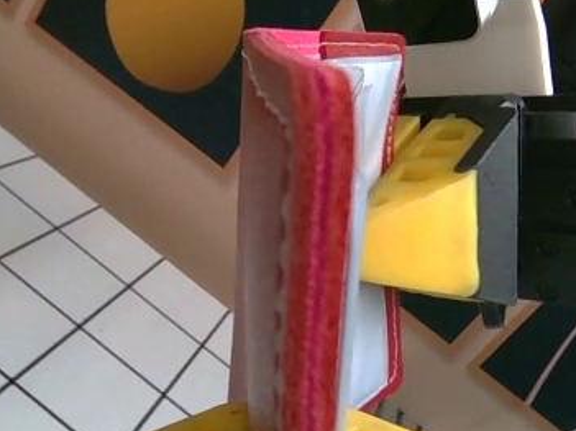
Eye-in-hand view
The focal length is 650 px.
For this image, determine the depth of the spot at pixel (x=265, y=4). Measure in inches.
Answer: 29.1 inches, roughly.
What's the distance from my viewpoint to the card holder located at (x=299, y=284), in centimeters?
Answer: Somewhere near 5.5 centimeters.
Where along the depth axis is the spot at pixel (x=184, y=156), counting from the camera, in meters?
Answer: That's 0.811 meters.
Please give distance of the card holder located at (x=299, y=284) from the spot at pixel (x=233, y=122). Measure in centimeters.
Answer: Roughly 74.4 centimeters in a straight line.
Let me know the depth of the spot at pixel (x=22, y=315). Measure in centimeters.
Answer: Roughly 56.1 centimeters from the viewpoint.
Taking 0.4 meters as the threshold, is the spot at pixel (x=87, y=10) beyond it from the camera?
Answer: yes
